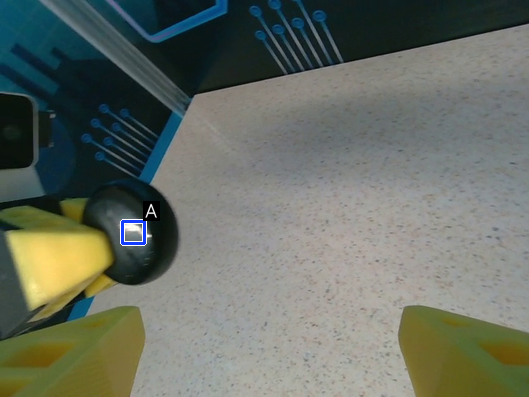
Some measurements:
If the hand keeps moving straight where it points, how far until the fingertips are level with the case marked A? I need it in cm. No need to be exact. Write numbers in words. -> Five centimetres.
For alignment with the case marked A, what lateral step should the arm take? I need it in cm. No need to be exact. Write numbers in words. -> Six centimetres left.
